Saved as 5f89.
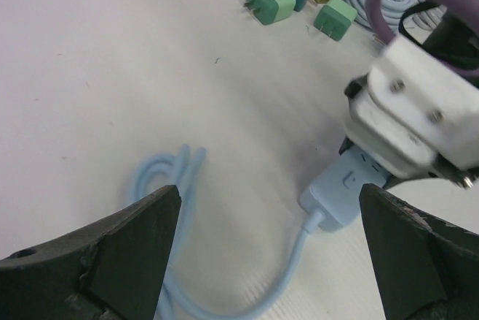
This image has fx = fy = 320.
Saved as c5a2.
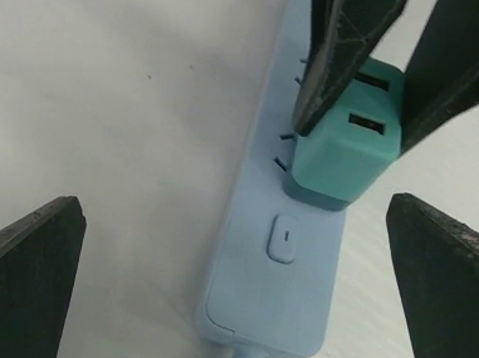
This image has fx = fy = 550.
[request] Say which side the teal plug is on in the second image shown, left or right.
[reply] Right
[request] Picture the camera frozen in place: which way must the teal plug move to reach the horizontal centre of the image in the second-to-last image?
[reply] Left
